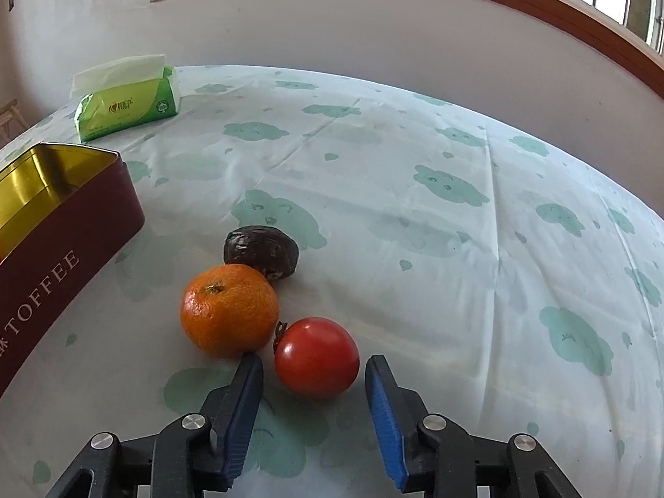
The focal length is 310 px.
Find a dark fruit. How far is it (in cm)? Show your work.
Pixel: (266, 249)
Endpoints: (227, 236), (296, 263)
Apparent size = √((296 - 227)² + (263 - 236)²) = 74 px
Real size ≈ 3.6 cm
Distance from the camera = focal length × real size / apparent size = 310 × 3.6 / 74 = 15.1 cm
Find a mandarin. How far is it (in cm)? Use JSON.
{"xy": [230, 309], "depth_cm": 11.3}
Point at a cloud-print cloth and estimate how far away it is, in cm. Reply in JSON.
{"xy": [516, 288], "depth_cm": 16.2}
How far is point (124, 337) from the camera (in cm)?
13.3
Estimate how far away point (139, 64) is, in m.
0.267
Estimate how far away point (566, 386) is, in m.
0.120
